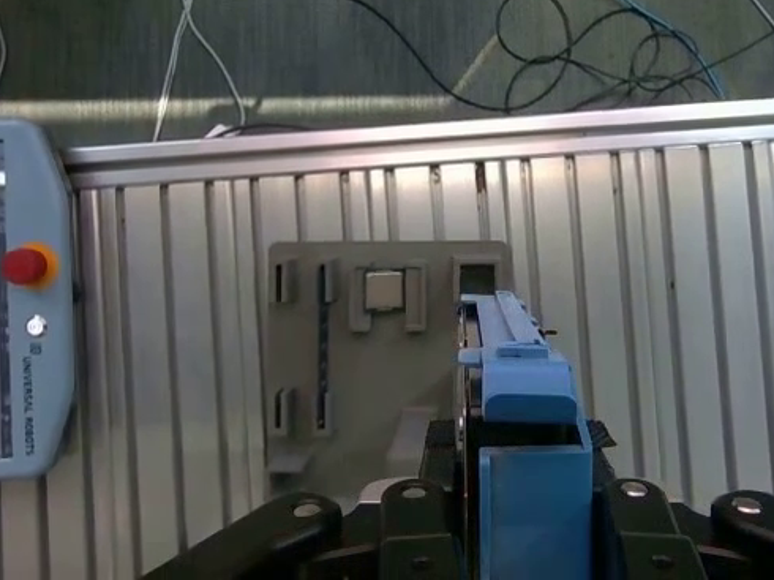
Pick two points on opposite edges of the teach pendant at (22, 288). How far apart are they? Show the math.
Actual size ≈ 29.2 cm
Edge pixels: (22, 120), (22, 478)
Size in the image = 478 - 120 = 358 px
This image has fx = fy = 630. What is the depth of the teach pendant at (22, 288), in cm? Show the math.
Depth = focal length × actual size / size in the image = 630 × 29.2 / 358 = 51.4 cm
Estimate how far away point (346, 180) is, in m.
0.56
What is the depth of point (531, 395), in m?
0.12
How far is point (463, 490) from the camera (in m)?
0.12
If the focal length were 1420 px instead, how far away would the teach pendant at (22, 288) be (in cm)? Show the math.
Depth = focal length × actual size / size in the image = 1420 × 29.2 / 358 = 115.8 cm
